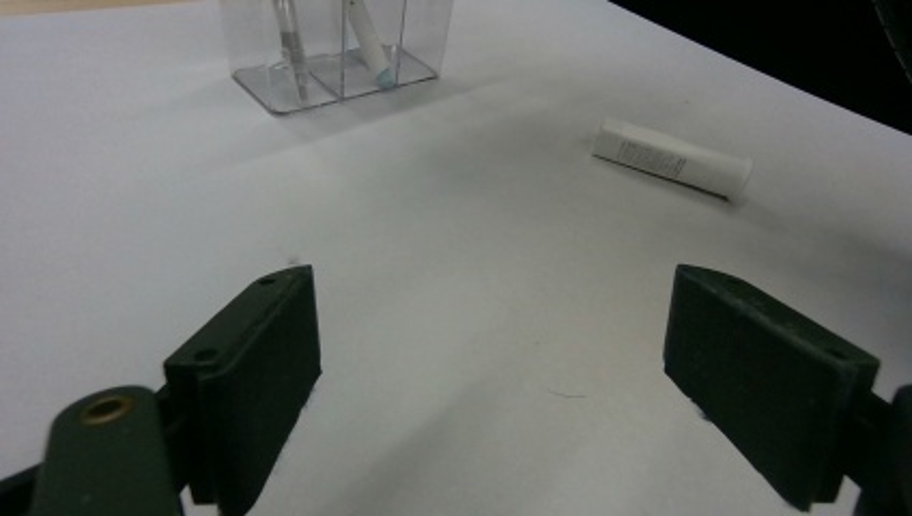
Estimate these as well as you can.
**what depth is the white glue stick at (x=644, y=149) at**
279 mm

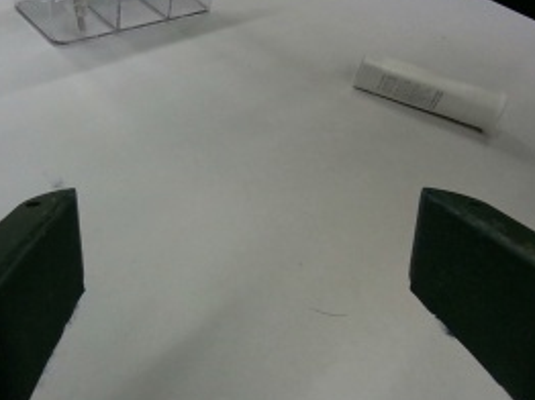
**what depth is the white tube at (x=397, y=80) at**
280 mm

